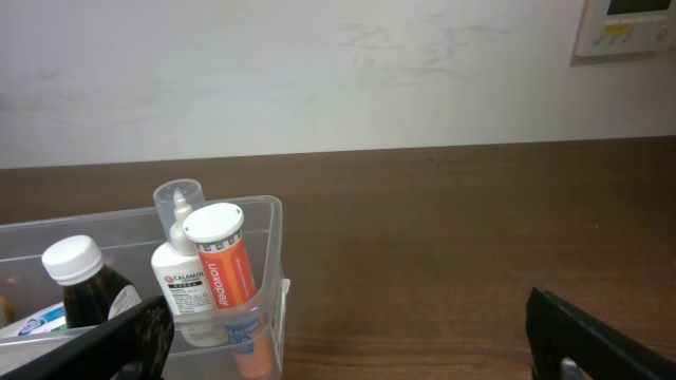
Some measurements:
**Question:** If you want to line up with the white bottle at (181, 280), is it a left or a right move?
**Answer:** I'm going with left.

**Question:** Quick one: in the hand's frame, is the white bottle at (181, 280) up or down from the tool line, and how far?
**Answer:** The gripper should go 8.7 centimeters down.

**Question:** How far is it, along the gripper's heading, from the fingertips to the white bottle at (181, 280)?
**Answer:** About 11.8 centimeters, forward only.

